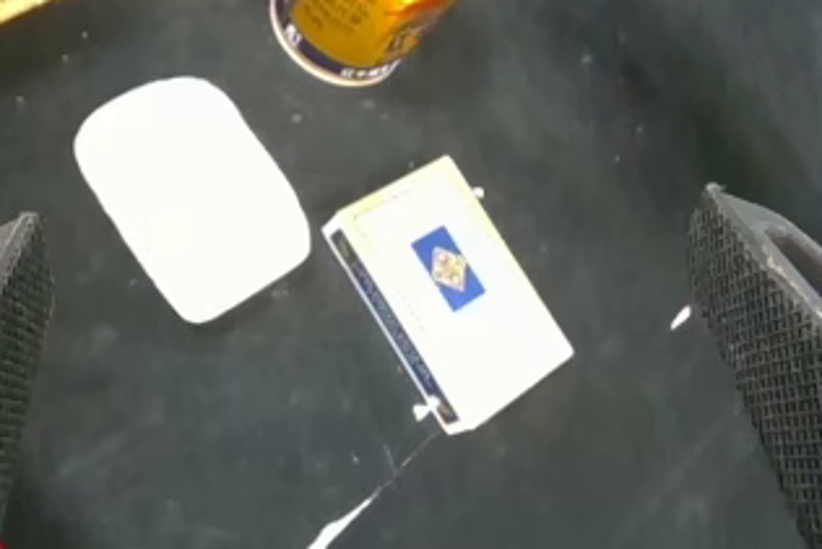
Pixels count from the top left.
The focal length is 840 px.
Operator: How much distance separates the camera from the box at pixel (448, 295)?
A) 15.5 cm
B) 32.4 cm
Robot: B) 32.4 cm
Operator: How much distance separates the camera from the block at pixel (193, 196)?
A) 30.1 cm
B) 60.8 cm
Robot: A) 30.1 cm
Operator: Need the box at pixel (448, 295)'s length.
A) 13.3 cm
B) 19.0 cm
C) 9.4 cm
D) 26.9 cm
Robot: C) 9.4 cm
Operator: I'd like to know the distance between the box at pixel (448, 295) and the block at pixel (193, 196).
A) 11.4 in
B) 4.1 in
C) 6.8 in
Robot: B) 4.1 in
